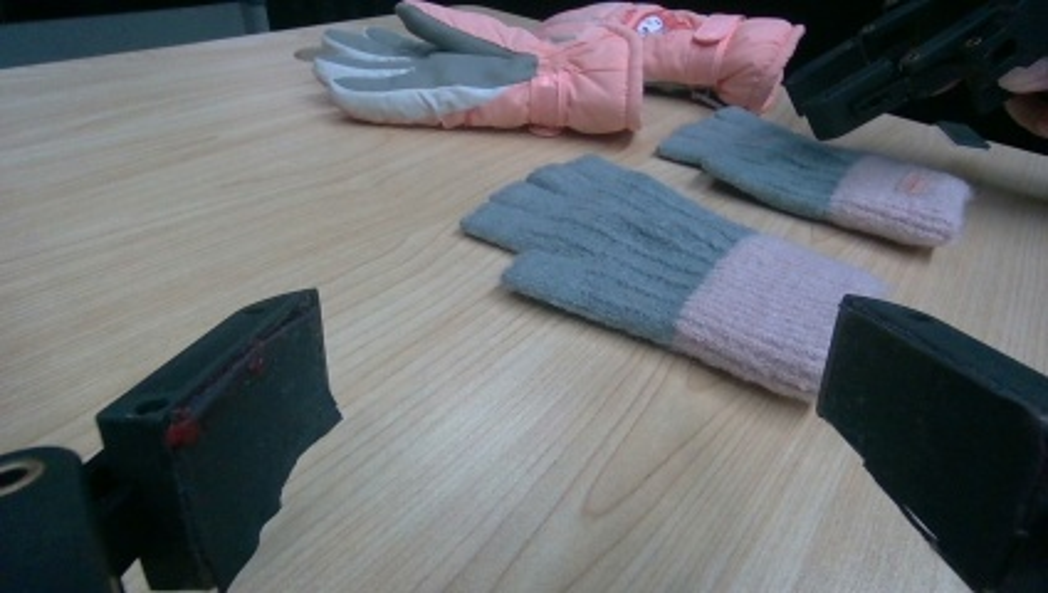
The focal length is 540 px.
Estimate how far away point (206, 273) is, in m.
0.202
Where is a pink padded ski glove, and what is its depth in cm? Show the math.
Position in the image: (483, 77)
Edge pixels: (320, 56), (640, 78)
Apparent size = sqrt((640 - 320)^2 + (78 - 56)^2) = 321 px
Real size ≈ 20.2 cm
Distance = focal length * real size / apparent size = 540 * 20.2 / 321 = 34.0 cm
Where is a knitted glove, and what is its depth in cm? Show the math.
Position in the image: (895, 201)
Edge pixels: (676, 133), (962, 222)
Apparent size = sqrt((962 - 676)^2 + (222 - 133)^2) = 300 px
Real size ≈ 14.9 cm
Distance = focal length * real size / apparent size = 540 * 14.9 / 300 = 26.8 cm
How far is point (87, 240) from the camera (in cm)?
21.3
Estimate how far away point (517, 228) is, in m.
0.227
